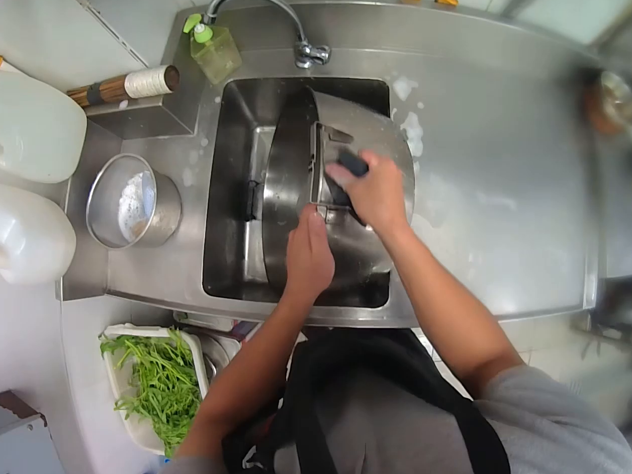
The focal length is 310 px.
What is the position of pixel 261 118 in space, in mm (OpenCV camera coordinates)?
(-159, -342, 845)

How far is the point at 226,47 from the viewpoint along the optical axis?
532mm

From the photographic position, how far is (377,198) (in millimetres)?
356

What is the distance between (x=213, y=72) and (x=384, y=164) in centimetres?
46.3

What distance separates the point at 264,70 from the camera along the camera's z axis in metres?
0.612

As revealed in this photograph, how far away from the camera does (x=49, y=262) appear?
0.359 m

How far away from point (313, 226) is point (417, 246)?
0.131m

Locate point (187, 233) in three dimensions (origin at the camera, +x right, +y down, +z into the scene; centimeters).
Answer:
(-25.6, -0.3, 58.3)

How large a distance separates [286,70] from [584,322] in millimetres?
1776

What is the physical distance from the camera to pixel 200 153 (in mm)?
599

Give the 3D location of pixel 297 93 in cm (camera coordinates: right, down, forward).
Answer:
(-4.0, -31.3, 62.6)

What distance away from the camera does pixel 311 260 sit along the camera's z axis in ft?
1.265

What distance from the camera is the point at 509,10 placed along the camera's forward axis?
42.2 cm

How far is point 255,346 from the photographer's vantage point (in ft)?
1.222

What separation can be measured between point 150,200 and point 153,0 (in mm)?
385

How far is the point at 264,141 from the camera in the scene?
884mm
